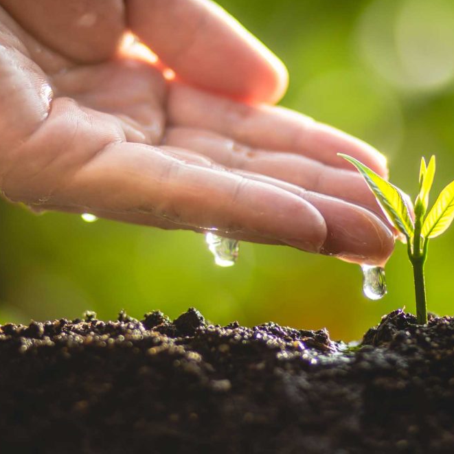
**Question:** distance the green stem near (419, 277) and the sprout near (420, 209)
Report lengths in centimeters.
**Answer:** 1.8

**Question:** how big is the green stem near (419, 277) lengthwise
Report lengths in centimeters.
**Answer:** 2.3

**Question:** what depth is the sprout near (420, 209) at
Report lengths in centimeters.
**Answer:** 18.9

